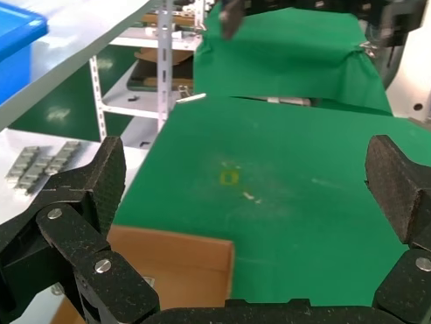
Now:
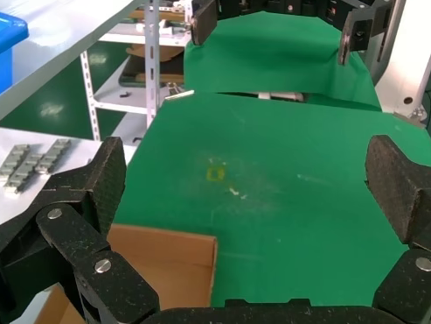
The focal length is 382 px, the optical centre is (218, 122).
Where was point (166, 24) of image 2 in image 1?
[176, 29]
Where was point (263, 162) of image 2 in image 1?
[277, 166]
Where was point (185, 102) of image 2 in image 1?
[197, 105]
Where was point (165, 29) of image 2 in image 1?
[175, 33]
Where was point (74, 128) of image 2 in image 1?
[82, 131]
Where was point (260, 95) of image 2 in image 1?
[270, 99]
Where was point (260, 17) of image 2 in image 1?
[271, 21]
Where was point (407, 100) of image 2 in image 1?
[417, 106]
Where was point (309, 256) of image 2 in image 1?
[326, 262]
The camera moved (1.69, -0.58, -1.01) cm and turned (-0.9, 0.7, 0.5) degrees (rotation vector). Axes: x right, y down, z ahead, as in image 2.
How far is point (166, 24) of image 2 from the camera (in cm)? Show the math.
Same point in image 1: (176, 29)
Lens distortion: small
Without the rotation = (176, 29) rotated by (0.9, -0.7, -0.5) degrees = (170, 23)
Disparity in x = 170 - 166 = 4 px, too small to triangulate
Estimated depth ≈ 159.1 cm
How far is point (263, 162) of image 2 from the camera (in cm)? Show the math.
Same point in image 1: (277, 166)
Lens distortion: small
Without the rotation = (277, 166) rotated by (0.9, -0.7, -0.5) degrees = (272, 159)
Disparity in x = 272 - 263 = 9 px, too small to triangulate
Estimated depth ≈ 73.0 cm
